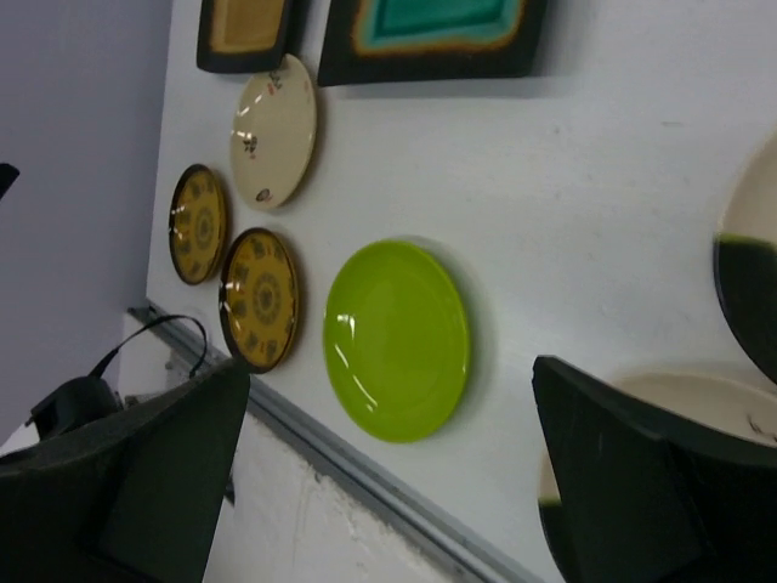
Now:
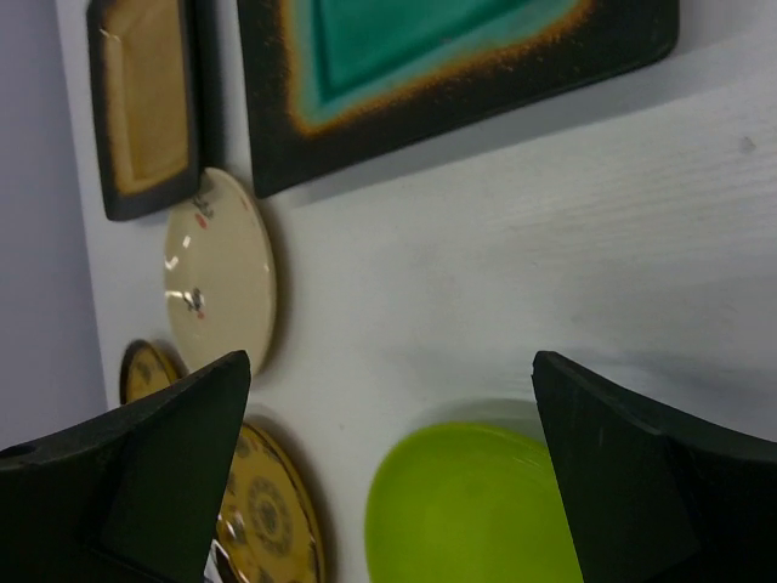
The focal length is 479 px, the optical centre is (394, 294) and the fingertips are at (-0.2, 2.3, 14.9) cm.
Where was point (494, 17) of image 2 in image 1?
[473, 24]
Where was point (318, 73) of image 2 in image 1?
[377, 17]
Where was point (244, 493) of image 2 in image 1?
[253, 282]
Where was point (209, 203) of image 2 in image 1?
[280, 78]
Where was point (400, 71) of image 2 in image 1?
[420, 35]
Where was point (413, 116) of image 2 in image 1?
[420, 66]
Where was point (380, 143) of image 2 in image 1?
[399, 76]
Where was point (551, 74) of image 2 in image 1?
[485, 67]
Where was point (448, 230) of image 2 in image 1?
[423, 139]
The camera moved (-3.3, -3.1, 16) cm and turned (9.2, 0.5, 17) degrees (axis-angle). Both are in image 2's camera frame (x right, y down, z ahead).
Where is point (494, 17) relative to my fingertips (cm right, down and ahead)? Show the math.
Same point in image 1: (473, 24)
Lens distortion: small
Corrected for the turn = (473, 24) rotated by (-9.2, -0.5, -17) degrees = (398, 107)
Shift in x = 398 - 494 = -96 px
Pixels from centre = 398 - 394 = 4 px
Depth = (focal length * move right - pixels from centre * move ahead) / shift = (479 * (-3.3) - 4 * 16) / (-96) = (-1580.7 - 64) / (-96) = -1644.7 / (-96) = 17.1 cm
Right of the camera = (x - centre x) * depth / focal length = (494 - 394) * 17.1 / 479 = 3.6 cm
Down from the camera = (y - centre y) * depth / focal length = (17 - 294) * 17.1 / 479 = -9.9 cm
From the fingertips = (right, down, depth) - fingertips = (3.6, -9.9, 17.1) - (-0.2, 2.3, 14.9) = (3.8, -12.2, 2.2) cm
Would the fingertips close on that exact spot? no
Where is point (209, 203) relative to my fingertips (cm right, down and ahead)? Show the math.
Same point in image 1: (280, 78)
Lens distortion: small
Corrected for the turn = (280, 78) rotated by (-9.2, -0.5, -17) degrees = (237, 204)
Shift in x = 237 - 209 = 28 px
Pixels from centre = 237 - 394 = -157 px
Depth = (focal length * move right - pixels from centre * move ahead) / shift = (479 * (-3.3) - (-157) * 16) / 28 = (-1580.7 - (-2512)) / 28 = 931.3 / 28 = 33.3 cm
Right of the camera = (x - centre x) * depth / focal length = (209 - 394) * 33.3 / 479 = -12.9 cm
Down from the camera = (y - centre y) * depth / focal length = (203 - 294) * 33.3 / 479 = -6.3 cm
From the fingertips = (right, down, depth) - fingertips = (-12.9, -6.3, 33.3) - (-0.2, 2.3, 14.9) = (-12.7, -8.6, 18.4) cm
Would the fingertips close on that exact spot? no
